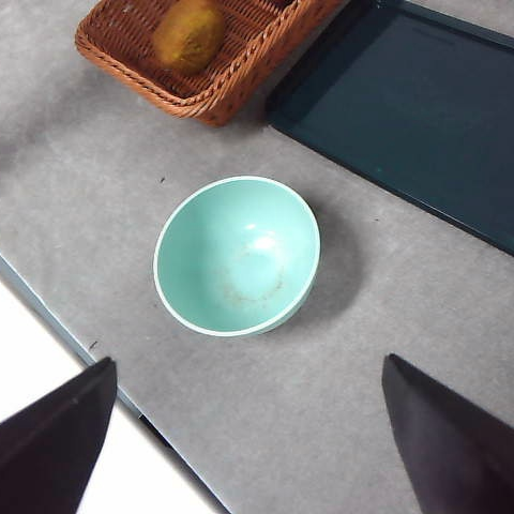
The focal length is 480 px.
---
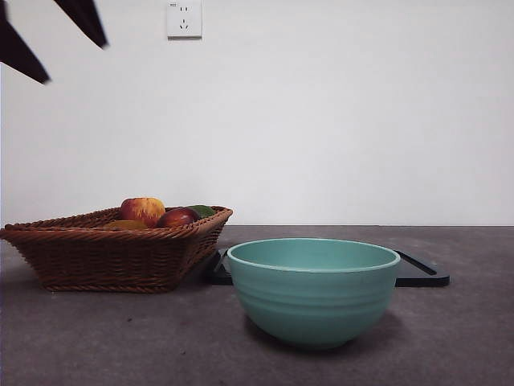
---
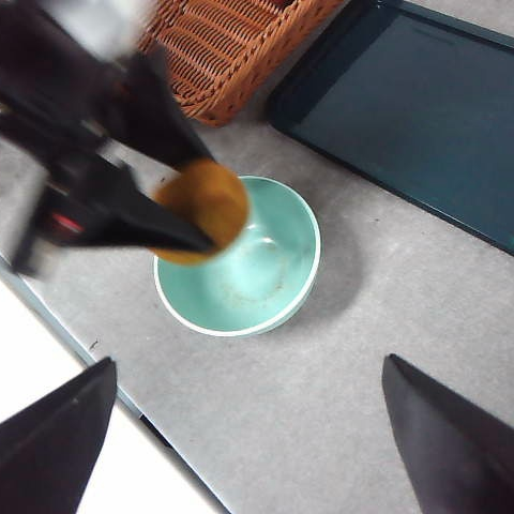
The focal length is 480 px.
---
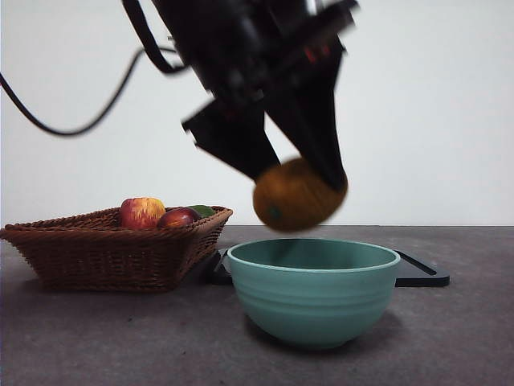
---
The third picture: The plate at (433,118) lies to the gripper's right.
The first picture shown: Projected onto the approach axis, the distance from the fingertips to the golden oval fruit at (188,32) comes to 38.2 cm.
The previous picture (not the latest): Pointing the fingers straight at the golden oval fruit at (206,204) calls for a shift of 2.3 cm left and 0.6 cm up.
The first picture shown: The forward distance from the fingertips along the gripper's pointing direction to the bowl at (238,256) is 25.7 cm.
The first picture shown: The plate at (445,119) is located 33.2 cm from the end effector's fingertips.
